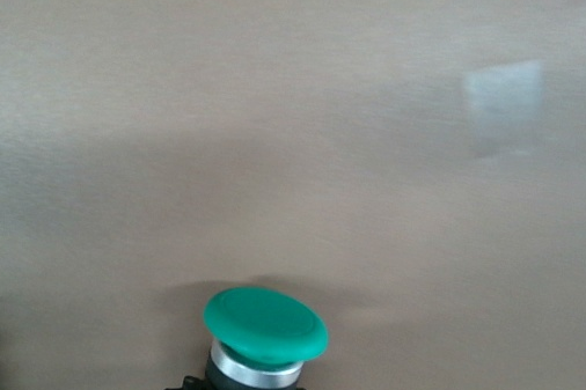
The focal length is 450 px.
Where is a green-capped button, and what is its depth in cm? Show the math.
Position in the image: (265, 325)
Edge pixels: (211, 299), (320, 353)
Size in pixels = √((320 − 211)² + (353 − 299)²) = 122 px
Actual size ≈ 3.8 cm
Distance = focal length × actual size ÷ size in pixels = 450 × 3.8 ÷ 122 = 14.0 cm
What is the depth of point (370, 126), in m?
0.148
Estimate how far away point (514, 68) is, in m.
0.144
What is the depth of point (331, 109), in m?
0.146
